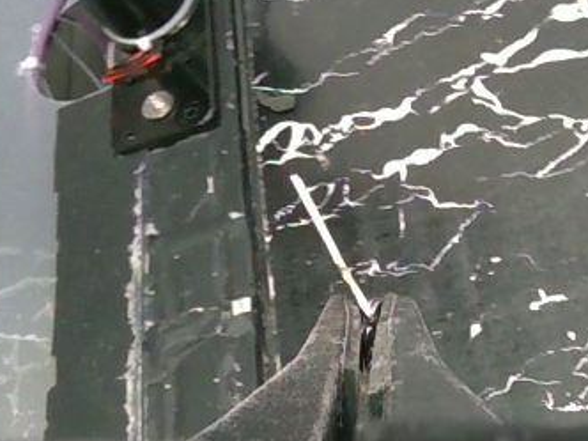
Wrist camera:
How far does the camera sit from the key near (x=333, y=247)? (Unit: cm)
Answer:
38.7 cm.
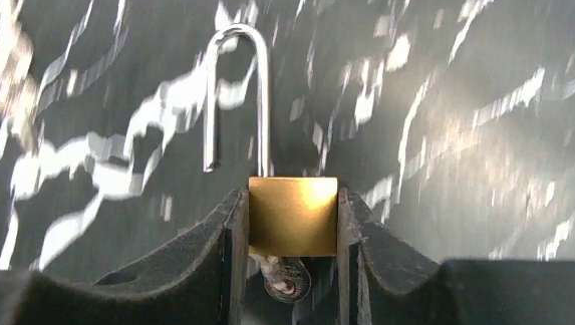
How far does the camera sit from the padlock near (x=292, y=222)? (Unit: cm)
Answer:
14.2 cm.
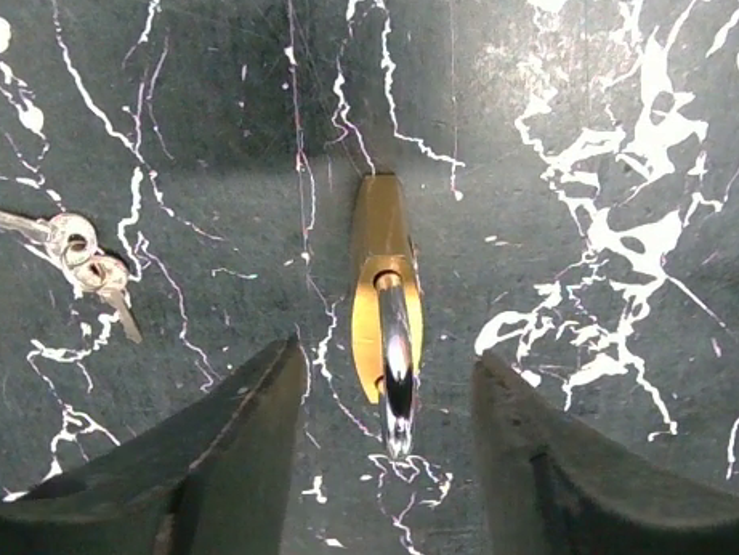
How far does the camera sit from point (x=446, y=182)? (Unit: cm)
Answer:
19.1 cm.
